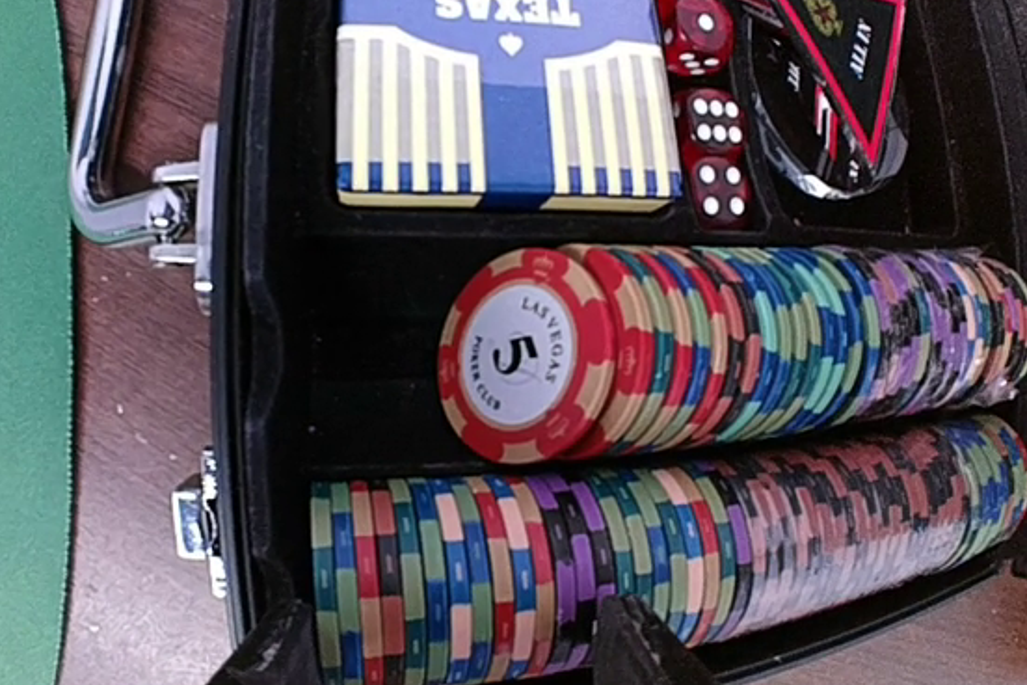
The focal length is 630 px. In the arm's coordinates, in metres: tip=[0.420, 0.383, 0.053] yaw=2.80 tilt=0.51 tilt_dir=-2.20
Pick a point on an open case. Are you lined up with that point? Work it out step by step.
Open case: at (257, 334)
Spot straight below the gripper: (457, 630)
Offset right in the picture: about -0.030 m
Offset up in the picture: about 0.049 m
Picture right, in the arm's axes = (cos(yaw), sin(yaw)) = (cos(2.80), sin(2.80)) = (-0.942, 0.335)
Picture up, in the arm's axes = (-sin(yaw), cos(yaw)) = (-0.335, -0.942)
Move = offset right * picture right + offset up * picture up = -0.030 * (-0.942, 0.335) + 0.049 * (-0.335, -0.942) = (0.012, -0.056) m
Goal = tip + move = (0.420, 0.383) + (0.012, -0.056) = (0.432, 0.327) m
Length of the move = sqrt(0.012^2 + (-0.056)^2) = 0.057 m
Lined up (within 0.02 m)? 0.057 >= 0.02, so no
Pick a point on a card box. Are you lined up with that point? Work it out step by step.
Card box: at (495, 36)
Spot straight below the gripper: (457, 630)
Offset right in the picture: about 0.011 m
Offset up in the picture: about 0.104 m
Picture right, in the arm's axes = (cos(yaw), sin(yaw)) = (cos(2.80), sin(2.80)) = (-0.942, 0.335)
Picture up, in the arm's axes = (-sin(yaw), cos(yaw)) = (-0.335, -0.942)
Move = offset right * picture right + offset up * picture up = 0.011 * (-0.942, 0.335) + 0.104 * (-0.335, -0.942) = (-0.045, -0.094) m
Goal = tip + move = (0.420, 0.383) + (-0.045, -0.094) = (0.375, 0.289) m
Length of the move = sqrt((-0.045)^2 + (-0.094)^2) = 0.104 m
Lined up (within 0.02 m)? 0.104 >= 0.02, so no
